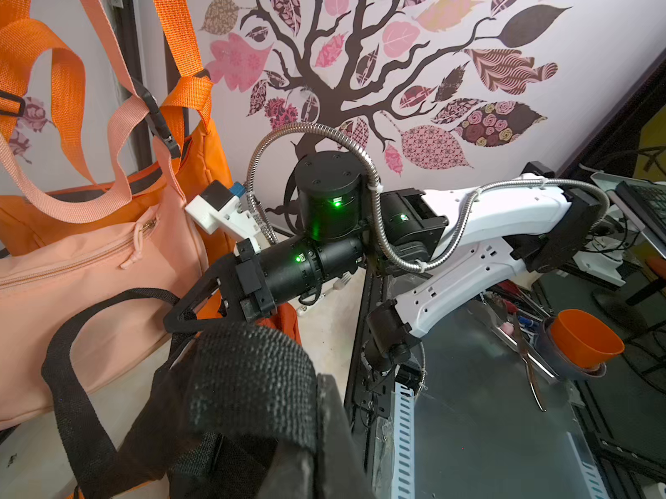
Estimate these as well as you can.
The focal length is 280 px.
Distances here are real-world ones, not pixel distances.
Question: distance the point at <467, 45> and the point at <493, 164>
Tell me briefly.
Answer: Best guess: 240 millimetres.

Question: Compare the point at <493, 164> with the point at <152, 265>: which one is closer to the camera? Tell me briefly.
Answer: Should be the point at <152, 265>.

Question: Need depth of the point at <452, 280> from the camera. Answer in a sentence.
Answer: The depth is 463 millimetres.

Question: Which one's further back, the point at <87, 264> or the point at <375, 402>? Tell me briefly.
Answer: The point at <375, 402>.

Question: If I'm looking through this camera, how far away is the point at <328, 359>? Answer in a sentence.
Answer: It's roughly 578 millimetres from the lens.

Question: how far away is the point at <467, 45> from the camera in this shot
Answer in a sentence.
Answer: It's roughly 541 millimetres from the lens.

